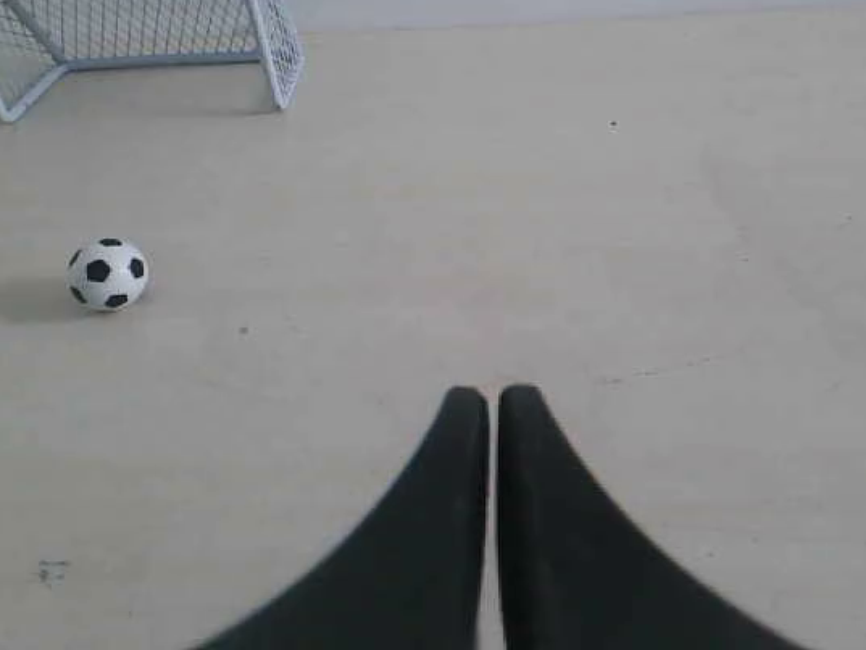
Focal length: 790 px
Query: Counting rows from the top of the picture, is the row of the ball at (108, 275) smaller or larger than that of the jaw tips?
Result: The row number is smaller for the ball at (108, 275).
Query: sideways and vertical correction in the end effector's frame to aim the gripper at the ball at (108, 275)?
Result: Move 18.3 centimeters to the left and 8.1 centimeters down.
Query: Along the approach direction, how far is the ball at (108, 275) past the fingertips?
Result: 25.0 centimeters or so.
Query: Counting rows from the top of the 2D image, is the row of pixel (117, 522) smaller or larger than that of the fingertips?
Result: The row number is larger for pixel (117, 522).
